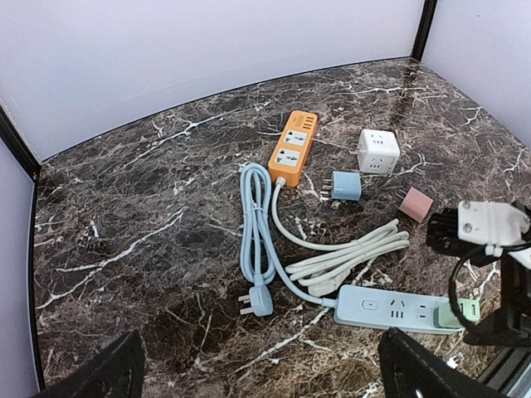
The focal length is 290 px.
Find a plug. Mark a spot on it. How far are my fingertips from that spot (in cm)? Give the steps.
Where the fingertips would meet: pixel (265, 350), depth ≈ 9.2 cm
Plug: pixel (259, 296), depth ≈ 30.3 cm
Forward = object depth - fingertip depth = 30.3 - 9.2 = 21.1 cm
Right of the fingertips ≈ -0.2 cm
Down from the fingertips ≈ 5.2 cm
Total distance = sqrt(forward^2 + right^2 + down^2) = sqrt(21.1^2 + (-0.2)^2 + 5.2^2) = 21.7 cm
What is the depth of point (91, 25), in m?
0.40
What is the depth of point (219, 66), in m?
0.59
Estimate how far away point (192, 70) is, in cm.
57.1
